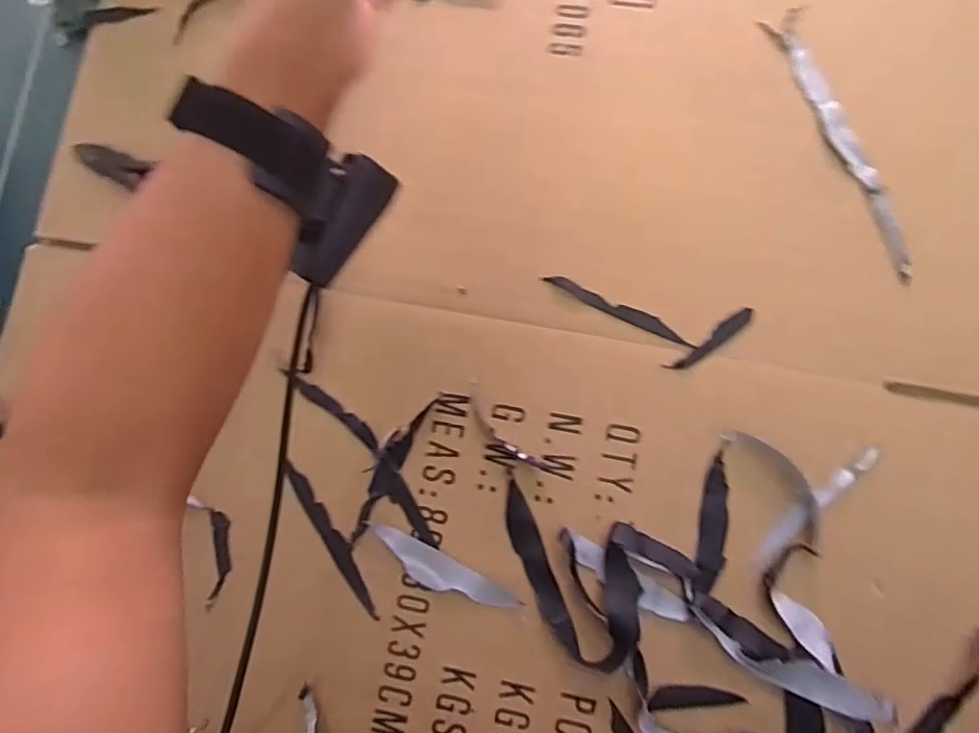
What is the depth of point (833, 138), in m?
0.361
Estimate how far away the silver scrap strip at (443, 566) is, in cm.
36.0
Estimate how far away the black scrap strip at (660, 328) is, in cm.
36.5
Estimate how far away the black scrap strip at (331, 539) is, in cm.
36.8
